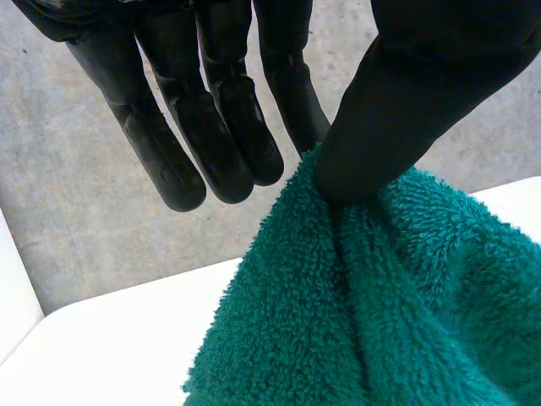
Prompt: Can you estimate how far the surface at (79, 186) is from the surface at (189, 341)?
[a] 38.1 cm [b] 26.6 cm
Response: a

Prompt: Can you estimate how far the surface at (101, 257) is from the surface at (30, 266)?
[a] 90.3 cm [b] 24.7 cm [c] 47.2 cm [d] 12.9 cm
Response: d

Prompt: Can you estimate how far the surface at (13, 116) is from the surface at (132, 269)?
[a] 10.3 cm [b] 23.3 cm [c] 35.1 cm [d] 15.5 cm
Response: c

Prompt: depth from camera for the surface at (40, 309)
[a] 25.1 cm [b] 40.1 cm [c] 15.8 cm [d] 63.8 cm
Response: d

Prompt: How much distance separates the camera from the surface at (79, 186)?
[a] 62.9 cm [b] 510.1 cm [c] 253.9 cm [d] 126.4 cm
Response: a

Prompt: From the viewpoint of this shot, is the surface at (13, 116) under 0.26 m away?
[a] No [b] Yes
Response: a

